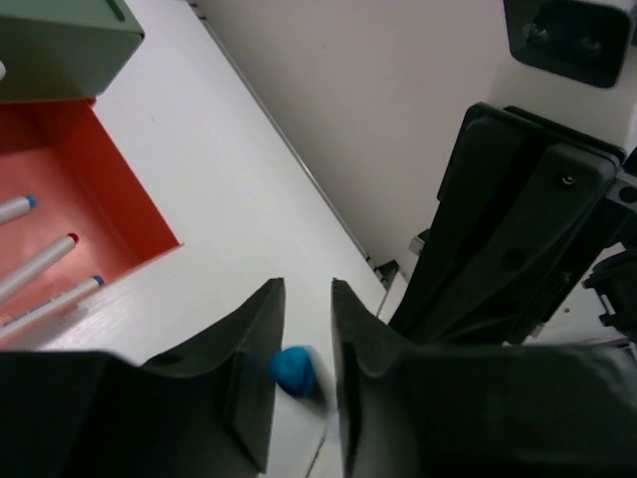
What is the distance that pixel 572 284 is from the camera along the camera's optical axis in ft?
0.56

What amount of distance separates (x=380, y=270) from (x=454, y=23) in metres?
0.52

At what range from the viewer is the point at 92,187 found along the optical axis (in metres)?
0.33

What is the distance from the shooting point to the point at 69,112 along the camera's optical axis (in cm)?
30.9

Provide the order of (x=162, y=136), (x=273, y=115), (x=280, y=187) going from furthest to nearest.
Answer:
(x=273, y=115) → (x=280, y=187) → (x=162, y=136)

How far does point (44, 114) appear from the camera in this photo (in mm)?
317

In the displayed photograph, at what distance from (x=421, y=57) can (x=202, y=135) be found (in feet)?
1.40

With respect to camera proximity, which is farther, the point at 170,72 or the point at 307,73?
the point at 307,73

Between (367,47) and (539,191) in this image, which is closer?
(539,191)

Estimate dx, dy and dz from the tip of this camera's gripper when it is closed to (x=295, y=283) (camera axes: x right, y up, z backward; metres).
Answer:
(-0.036, -0.051, -0.470)

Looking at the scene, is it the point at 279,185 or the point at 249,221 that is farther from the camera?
the point at 279,185

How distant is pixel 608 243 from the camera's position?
0.16 meters

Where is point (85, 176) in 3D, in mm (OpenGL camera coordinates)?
(-203, 54, -331)

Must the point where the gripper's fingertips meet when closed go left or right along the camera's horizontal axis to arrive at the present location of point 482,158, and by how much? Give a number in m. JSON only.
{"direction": "right", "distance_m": 0.070}

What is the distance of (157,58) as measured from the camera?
602 mm

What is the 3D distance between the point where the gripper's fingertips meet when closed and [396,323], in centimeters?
4.5

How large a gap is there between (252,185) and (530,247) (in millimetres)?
541

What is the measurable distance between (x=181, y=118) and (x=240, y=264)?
24.1cm

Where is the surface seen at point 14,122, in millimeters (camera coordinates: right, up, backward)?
(-245, 93, -308)

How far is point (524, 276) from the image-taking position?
166 mm

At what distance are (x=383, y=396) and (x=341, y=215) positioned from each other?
0.88 m

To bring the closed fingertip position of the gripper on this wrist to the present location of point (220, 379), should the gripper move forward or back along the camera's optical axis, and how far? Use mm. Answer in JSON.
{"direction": "back", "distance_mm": 85}

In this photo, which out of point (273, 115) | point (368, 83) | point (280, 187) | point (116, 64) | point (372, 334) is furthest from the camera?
point (273, 115)

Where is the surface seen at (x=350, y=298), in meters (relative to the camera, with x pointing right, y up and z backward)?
(0.009, -0.018, -0.119)

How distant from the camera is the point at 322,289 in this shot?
670 mm

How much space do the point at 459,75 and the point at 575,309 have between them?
0.46 meters

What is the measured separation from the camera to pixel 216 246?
52.6 centimetres
